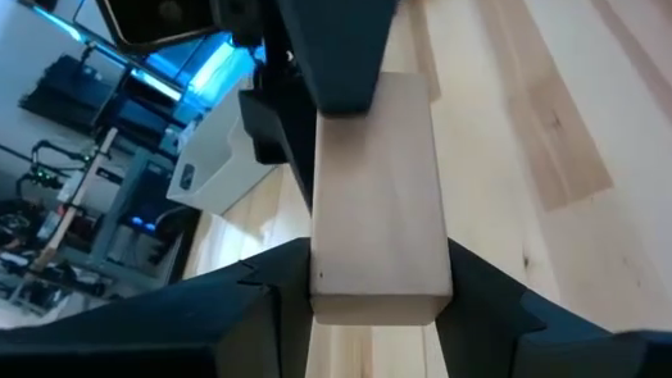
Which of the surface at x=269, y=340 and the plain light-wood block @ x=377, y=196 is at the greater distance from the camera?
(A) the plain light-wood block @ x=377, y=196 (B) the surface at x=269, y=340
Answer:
A
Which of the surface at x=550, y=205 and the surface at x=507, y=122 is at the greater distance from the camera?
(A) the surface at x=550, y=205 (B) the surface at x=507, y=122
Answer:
B
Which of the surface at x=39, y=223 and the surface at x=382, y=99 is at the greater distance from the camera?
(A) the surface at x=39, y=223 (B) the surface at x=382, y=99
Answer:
A
